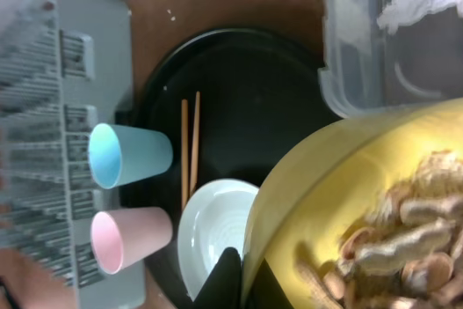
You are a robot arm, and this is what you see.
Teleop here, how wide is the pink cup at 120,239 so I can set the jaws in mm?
approximately 66 millimetres
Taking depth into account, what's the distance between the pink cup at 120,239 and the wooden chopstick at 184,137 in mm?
approximately 142 millimetres
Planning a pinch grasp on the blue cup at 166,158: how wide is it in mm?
approximately 65 millimetres
